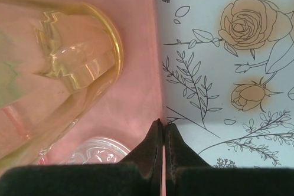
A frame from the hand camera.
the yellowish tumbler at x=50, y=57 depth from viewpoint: 4.0 inches
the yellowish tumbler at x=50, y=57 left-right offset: Left: 2.0 inches
